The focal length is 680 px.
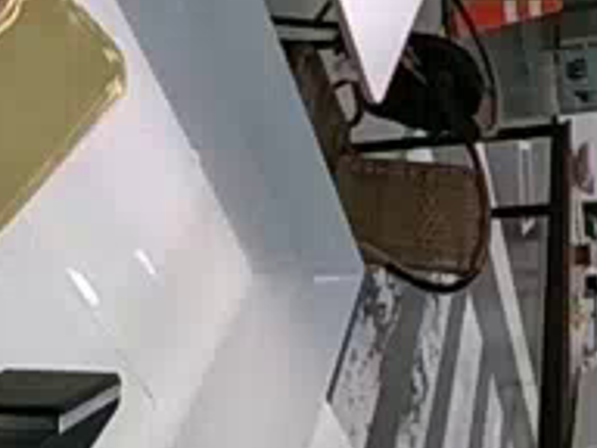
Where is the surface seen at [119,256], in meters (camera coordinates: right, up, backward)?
(-0.097, -0.017, -0.403)

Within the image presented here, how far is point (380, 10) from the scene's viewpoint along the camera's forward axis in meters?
1.175

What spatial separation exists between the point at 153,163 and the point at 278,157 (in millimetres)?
75

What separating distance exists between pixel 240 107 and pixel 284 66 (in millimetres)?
43

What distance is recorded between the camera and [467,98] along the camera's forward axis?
5.605 ft

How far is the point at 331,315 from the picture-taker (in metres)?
0.460

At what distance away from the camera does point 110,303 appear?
1.299 ft

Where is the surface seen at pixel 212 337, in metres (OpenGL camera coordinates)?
(-0.053, -0.074, -0.469)

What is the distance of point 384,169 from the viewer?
174.0 centimetres

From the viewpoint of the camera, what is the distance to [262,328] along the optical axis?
0.472 m

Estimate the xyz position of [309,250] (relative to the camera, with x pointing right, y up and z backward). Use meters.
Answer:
(0.010, -0.018, -0.486)

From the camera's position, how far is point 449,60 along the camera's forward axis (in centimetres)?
165.1

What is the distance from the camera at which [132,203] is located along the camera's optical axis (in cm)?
41.4

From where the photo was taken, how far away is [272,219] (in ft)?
1.582
